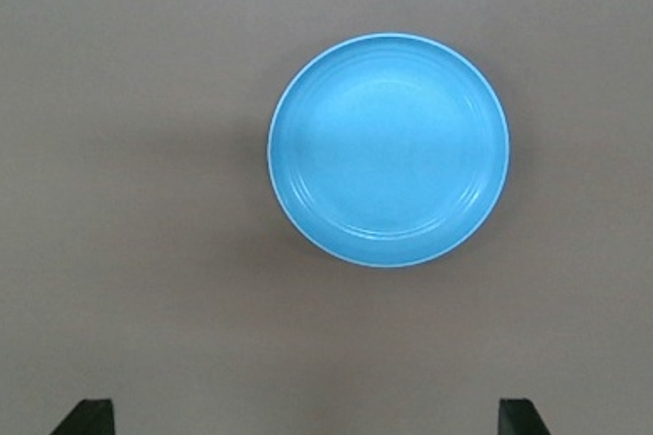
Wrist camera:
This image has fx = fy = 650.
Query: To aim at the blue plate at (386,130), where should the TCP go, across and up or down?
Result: Translate 41 millimeters to the right and 59 millimeters up.
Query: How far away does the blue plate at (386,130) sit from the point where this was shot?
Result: Somewhere near 545 millimeters.
